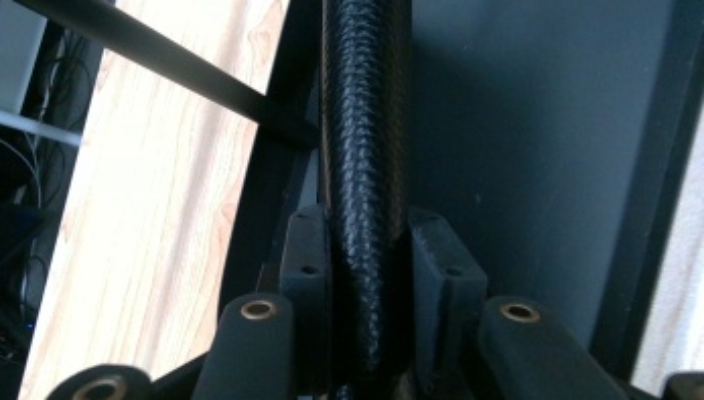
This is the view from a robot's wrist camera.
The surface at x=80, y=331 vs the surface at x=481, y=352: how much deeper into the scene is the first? 225 mm
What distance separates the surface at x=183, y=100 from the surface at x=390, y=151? 221 mm
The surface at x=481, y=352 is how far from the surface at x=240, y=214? 145 mm
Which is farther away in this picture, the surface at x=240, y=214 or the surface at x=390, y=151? The surface at x=240, y=214
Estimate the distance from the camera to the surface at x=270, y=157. 204 mm
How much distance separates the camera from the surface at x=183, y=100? 281 mm
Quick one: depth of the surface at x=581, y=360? 63 mm
